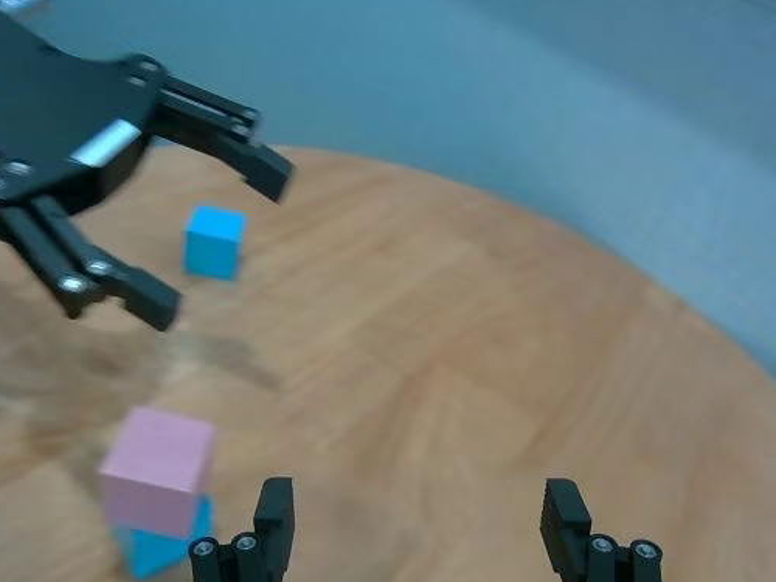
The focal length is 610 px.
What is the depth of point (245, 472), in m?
0.28
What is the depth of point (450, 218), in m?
0.51
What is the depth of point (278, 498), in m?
0.15
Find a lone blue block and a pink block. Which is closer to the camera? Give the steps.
Lone blue block: pixel (214, 242), depth ≈ 35.9 cm
Pink block: pixel (159, 467), depth ≈ 20.1 cm
Comparison: 20.1 < 35.9
Answer: pink block
